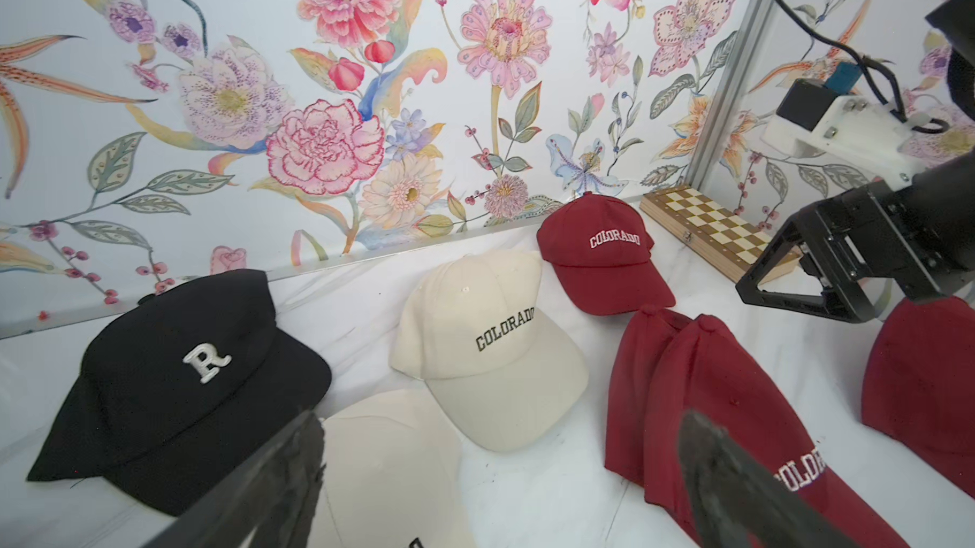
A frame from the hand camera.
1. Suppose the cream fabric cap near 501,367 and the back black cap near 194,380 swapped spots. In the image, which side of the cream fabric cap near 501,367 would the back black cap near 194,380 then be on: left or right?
right
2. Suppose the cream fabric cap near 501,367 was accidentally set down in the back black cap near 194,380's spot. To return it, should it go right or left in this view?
right
